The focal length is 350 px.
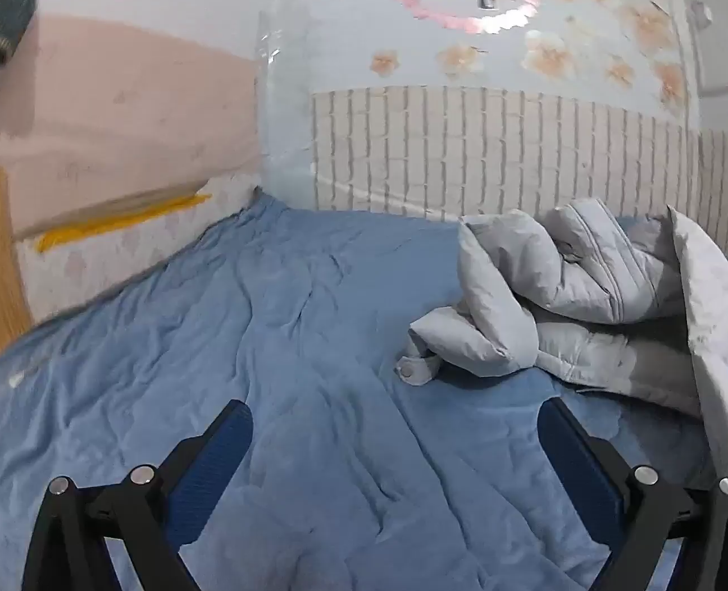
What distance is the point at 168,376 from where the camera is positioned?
0.34m

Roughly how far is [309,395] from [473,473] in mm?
176

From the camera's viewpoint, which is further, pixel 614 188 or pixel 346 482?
pixel 614 188

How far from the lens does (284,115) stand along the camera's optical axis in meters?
1.42

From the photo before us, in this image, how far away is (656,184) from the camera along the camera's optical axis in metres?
1.05

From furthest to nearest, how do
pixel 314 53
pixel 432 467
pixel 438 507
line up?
pixel 314 53
pixel 432 467
pixel 438 507

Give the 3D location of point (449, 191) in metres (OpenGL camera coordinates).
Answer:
(0.354, 0.446, -1.388)

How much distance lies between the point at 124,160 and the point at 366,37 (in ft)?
3.69

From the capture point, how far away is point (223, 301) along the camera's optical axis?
1.637 feet

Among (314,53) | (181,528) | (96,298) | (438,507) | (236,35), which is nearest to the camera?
(181,528)

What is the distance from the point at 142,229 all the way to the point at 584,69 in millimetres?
1630

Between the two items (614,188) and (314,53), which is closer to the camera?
(614,188)

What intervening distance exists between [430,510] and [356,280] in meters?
0.41

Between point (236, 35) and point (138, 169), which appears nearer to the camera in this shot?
point (138, 169)

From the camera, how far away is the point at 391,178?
4.717 ft

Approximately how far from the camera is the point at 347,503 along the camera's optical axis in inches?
8.97

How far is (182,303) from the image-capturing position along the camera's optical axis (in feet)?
1.58

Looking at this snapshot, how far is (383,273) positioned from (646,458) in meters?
0.50

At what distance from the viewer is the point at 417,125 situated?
1.33m

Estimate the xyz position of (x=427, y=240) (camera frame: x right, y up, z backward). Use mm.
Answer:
(158, 140, -855)

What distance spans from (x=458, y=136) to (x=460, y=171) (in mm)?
151

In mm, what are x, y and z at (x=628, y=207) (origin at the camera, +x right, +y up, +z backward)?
(1119, 397, -1130)

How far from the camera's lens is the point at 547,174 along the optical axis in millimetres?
1214
